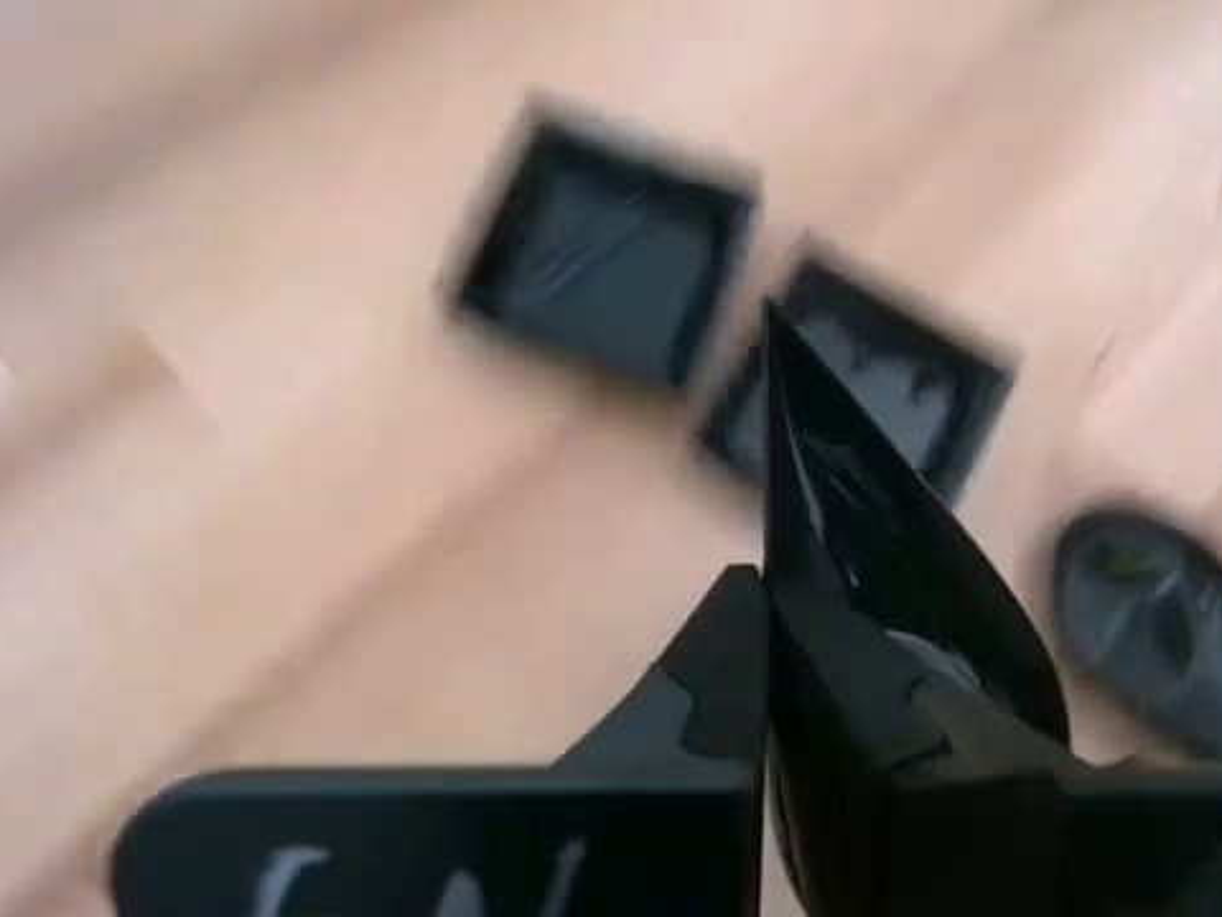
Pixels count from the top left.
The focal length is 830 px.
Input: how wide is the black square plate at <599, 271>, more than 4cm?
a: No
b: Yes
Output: b: Yes
